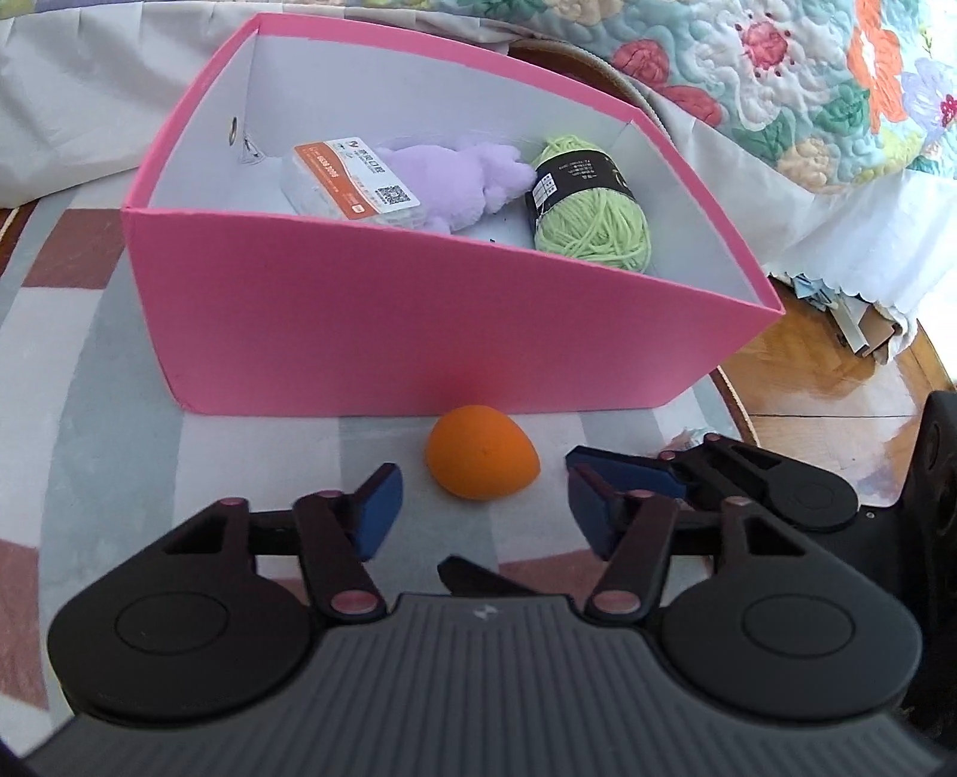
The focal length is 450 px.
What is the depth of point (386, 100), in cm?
25.6
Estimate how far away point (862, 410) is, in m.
0.516
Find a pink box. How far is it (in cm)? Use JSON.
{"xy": [419, 335], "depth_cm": 15.3}
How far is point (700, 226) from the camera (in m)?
0.255
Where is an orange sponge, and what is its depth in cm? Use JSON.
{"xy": [482, 452], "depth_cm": 17.6}
